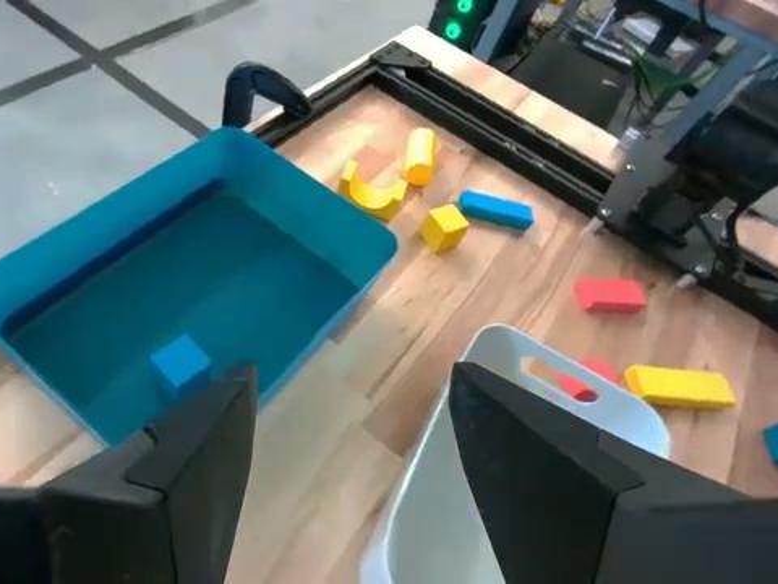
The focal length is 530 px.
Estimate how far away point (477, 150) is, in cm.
61.5
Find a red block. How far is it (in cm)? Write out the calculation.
Position in the image: (608, 294)
Endpoints: (576, 295), (644, 295)
Size in pixels = 644 − 576 = 68 px
Real size ≈ 6.7 cm
Depth = focal length × real size ÷ size in pixels = 530 × 6.7 ÷ 68 = 52.2 cm
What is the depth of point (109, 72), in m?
1.880
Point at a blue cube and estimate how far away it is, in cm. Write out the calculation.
Position in the image: (179, 359)
Endpoints: (161, 380), (203, 353)
Size in pixels = √((203 − 161)² + (380 − 353)²) = 50 px
Real size ≈ 3.2 cm
Depth = focal length × real size ÷ size in pixels = 530 × 3.2 ÷ 50 = 33.9 cm
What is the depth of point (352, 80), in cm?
62.0
